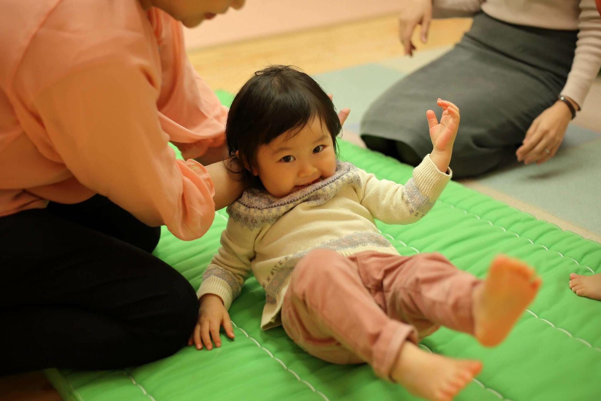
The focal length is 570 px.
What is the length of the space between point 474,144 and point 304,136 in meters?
0.89

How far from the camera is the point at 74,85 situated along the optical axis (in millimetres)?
757

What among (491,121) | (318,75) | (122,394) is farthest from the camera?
(318,75)

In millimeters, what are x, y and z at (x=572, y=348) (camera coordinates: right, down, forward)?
(477, 259, 993)

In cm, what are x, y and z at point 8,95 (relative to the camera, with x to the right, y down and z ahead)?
(-41, -15, 79)

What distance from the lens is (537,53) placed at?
1.86 m

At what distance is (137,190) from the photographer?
0.86 metres

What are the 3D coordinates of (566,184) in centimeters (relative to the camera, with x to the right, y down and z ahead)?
(80, -5, 171)

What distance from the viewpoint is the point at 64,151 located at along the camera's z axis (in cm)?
82

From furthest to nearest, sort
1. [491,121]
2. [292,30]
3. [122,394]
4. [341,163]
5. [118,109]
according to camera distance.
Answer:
1. [292,30]
2. [491,121]
3. [341,163]
4. [122,394]
5. [118,109]

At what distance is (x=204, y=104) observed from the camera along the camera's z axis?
4.12 feet

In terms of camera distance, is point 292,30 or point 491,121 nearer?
point 491,121

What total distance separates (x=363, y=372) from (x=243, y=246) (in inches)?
13.3

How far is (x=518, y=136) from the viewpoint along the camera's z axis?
1.83 metres

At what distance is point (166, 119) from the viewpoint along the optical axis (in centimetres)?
114

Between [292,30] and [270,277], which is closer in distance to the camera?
[270,277]

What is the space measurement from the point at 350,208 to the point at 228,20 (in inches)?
104

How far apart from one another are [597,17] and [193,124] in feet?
4.17

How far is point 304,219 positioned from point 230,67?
6.69 ft

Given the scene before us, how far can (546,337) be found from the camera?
102cm

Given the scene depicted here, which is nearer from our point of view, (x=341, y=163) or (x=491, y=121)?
(x=341, y=163)

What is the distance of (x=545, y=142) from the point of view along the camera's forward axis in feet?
5.44

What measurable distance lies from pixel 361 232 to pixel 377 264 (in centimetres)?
13
